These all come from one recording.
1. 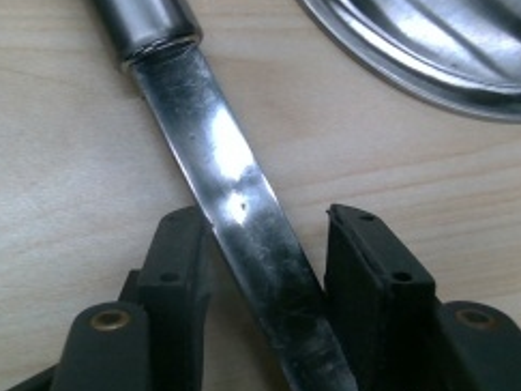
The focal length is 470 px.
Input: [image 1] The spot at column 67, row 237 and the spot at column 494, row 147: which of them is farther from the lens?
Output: Probably the spot at column 494, row 147.
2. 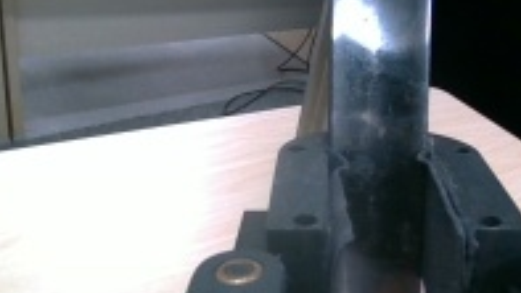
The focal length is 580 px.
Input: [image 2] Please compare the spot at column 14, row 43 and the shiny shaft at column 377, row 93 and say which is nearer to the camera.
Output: The shiny shaft at column 377, row 93, I think.
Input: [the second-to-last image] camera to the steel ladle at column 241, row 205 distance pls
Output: Depth: 9.4 centimeters.
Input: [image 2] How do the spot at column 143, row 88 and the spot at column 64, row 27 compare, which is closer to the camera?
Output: The spot at column 64, row 27 is nearer.
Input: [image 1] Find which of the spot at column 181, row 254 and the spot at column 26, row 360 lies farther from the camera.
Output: The spot at column 26, row 360 is further away.
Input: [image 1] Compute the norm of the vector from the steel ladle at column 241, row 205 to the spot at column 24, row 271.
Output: It comes to 5.5 centimeters.
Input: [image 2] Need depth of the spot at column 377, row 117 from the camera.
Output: The camera is 9.4 centimeters from the spot at column 377, row 117.
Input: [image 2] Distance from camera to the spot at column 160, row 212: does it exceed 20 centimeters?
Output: Yep
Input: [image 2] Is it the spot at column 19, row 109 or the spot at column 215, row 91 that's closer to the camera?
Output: The spot at column 19, row 109, by the look of it.
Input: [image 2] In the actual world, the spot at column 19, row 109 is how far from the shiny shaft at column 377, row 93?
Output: Roughly 170.8 centimeters.
